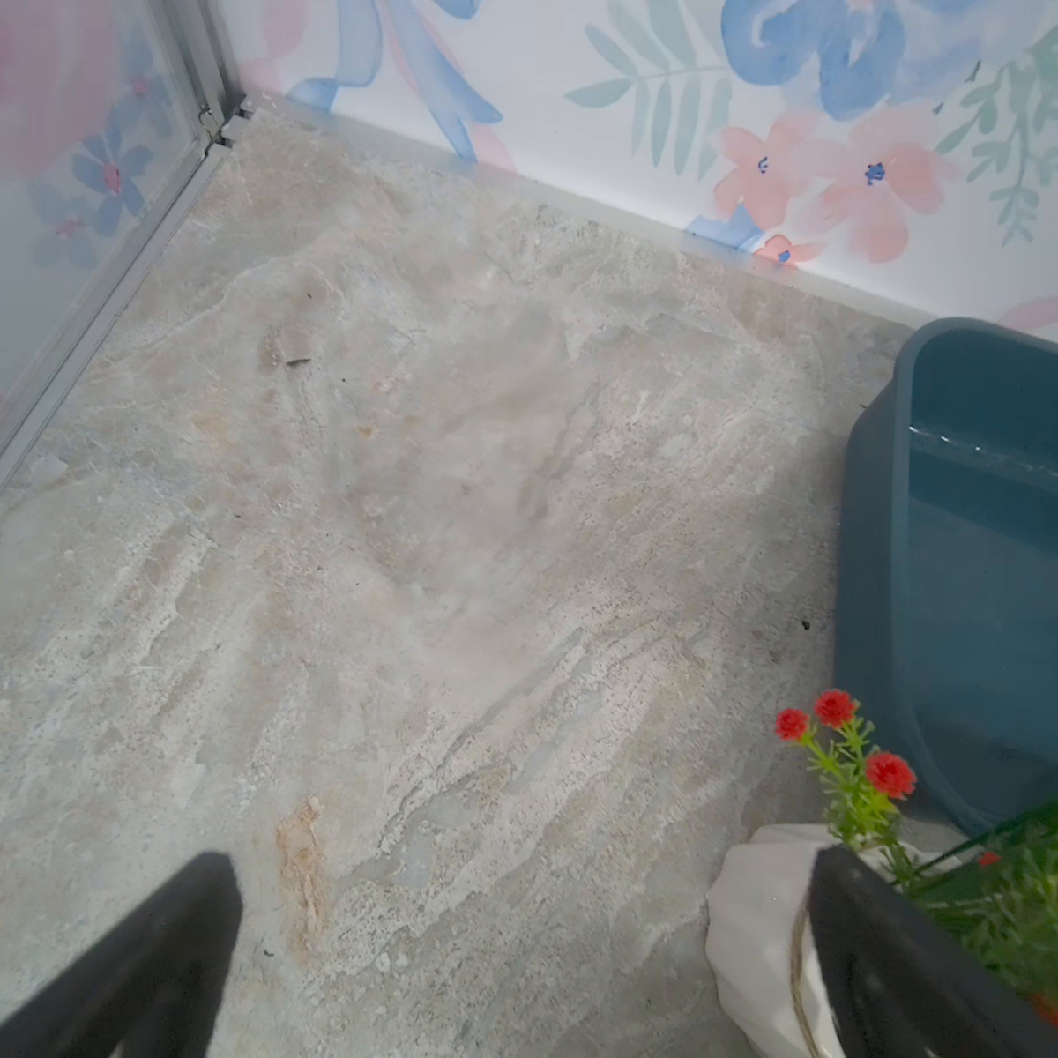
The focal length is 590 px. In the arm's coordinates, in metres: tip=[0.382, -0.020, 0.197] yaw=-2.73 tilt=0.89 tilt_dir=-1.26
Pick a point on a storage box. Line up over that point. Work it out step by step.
Storage box: pixel (880, 548)
Where the gripper would land: (471, 839)
Error right in the picture ≈ 0.181 m
Error up in the picture ≈ 0.114 m
Picture right, in the arm's axes = (cos(yaw), sin(yaw)) = (cos(-2.73), sin(-2.73)) = (-0.916, -0.400)
Picture up, in the arm's axes = (-sin(yaw), cos(yaw)) = (0.400, -0.916)
Move = error right * picture right + error up * picture up = 0.181 * (-0.916, -0.400) + 0.114 * (0.400, -0.916) = (-0.120, -0.177) m
Goal = tip + move = (0.382, -0.020) + (-0.120, -0.177) = (0.262, -0.197) m
Length of the move = sqrt((-0.120)^2 + (-0.177)^2) = 0.214 m
Lined up before moving (within 0.02 m)? 0.214 >= 0.02, so no
